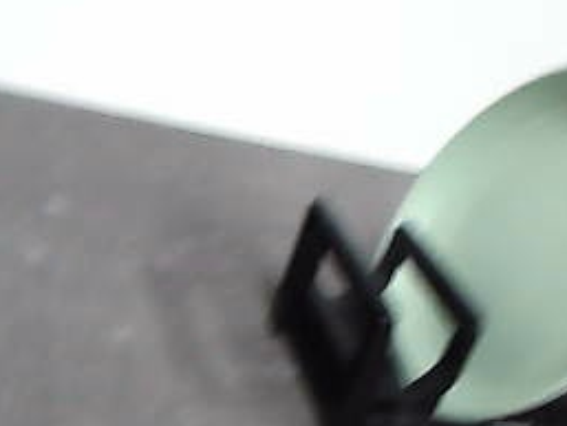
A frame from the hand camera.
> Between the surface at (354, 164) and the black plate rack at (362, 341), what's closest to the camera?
the black plate rack at (362, 341)
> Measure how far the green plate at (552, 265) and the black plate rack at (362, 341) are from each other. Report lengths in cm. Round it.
around 12 centimeters
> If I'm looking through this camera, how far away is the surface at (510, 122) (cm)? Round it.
around 57 centimeters
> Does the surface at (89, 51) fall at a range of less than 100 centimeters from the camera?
yes
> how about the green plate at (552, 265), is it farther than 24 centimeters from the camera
yes
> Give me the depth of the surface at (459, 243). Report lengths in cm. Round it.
around 57 centimeters
